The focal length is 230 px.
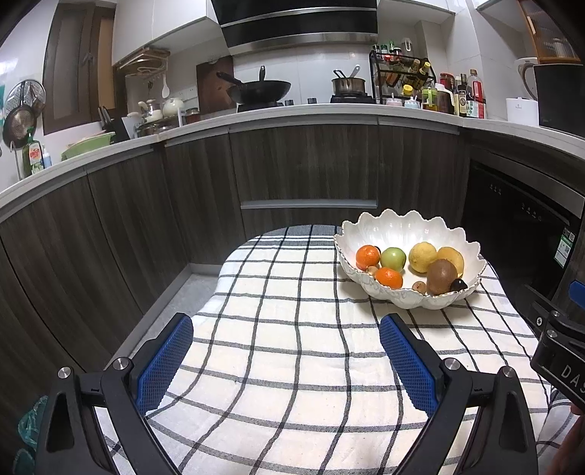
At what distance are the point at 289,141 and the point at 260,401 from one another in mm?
861

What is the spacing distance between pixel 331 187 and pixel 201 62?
4.202 ft

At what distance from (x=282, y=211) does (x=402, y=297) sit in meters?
0.78

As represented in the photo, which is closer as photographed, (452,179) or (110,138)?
(452,179)

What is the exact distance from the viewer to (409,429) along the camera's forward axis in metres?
0.16

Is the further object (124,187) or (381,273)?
(124,187)

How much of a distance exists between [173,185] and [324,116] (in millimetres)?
773

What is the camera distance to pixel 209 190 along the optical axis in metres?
1.02

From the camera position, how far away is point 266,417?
0.20 meters

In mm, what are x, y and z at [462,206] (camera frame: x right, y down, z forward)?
(736, -143, 811)

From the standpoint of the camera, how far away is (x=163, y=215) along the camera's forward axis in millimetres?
1030

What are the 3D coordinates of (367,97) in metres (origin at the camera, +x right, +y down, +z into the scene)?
(0.349, -0.654, 0.905)

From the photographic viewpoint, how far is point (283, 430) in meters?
0.18

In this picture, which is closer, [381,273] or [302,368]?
[302,368]

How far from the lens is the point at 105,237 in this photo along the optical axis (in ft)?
2.21

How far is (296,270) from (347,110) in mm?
644

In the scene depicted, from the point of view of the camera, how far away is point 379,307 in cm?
34.1

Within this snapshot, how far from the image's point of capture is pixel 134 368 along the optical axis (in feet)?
0.19

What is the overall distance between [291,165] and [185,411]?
881mm

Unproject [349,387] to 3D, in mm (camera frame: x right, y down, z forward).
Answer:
(67, 172, 224)

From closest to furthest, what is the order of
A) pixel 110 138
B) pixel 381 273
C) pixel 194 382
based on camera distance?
pixel 194 382 → pixel 381 273 → pixel 110 138

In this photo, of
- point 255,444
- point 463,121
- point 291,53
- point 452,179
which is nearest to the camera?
point 255,444

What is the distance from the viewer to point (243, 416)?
195 millimetres
